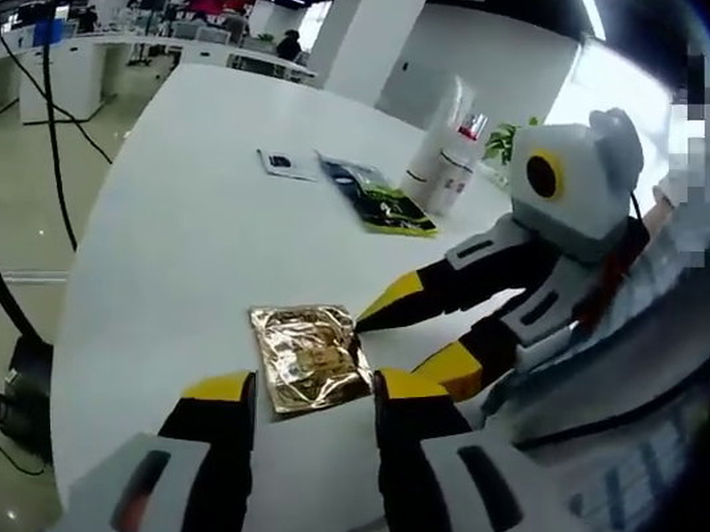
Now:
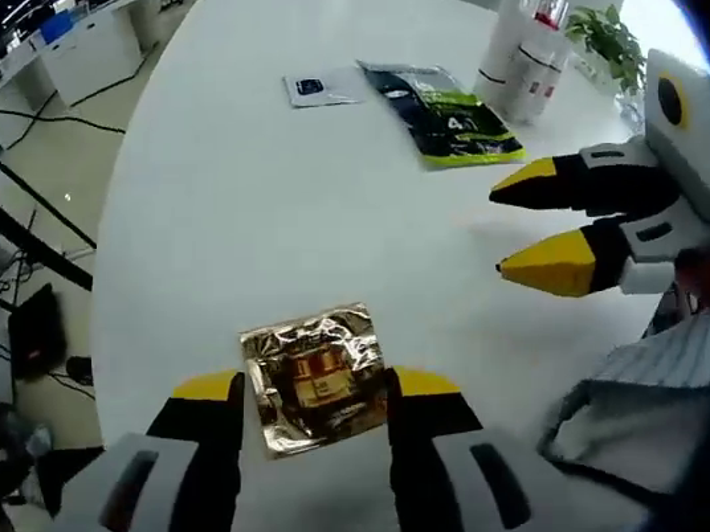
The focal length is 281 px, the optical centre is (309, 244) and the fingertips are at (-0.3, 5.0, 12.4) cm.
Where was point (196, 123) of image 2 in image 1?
[180, 166]
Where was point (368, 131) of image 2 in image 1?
[323, 202]
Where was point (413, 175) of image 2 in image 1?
[356, 235]
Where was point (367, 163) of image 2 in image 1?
[325, 226]
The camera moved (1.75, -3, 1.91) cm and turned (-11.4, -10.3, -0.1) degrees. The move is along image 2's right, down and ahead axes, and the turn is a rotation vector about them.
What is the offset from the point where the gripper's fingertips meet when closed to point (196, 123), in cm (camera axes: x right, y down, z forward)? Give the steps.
In image 1: (180, 166)
Lens distortion: too large to triangulate
Depth by eye ≈ 24.5 cm
Right of the camera ≈ -11.3 cm
Down from the camera ≈ -12.1 cm
From the fingertips = (right, down, depth) - fingertips = (-11.3, -12.1, 24.5) - (-0.3, 5.0, 12.4) = (-11.0, -17.1, 12.1) cm
Between the fingers? no
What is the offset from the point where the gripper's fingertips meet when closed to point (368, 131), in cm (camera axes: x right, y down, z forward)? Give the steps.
In image 1: (323, 202)
Lens distortion: too large to triangulate
Depth by eye ≈ 27.3 cm
Right of the camera ≈ 6.2 cm
Down from the camera ≈ -11.8 cm
From the fingertips = (right, down, depth) - fingertips = (6.2, -11.8, 27.3) - (-0.3, 5.0, 12.4) = (6.5, -16.8, 14.9) cm
Between the fingers? no
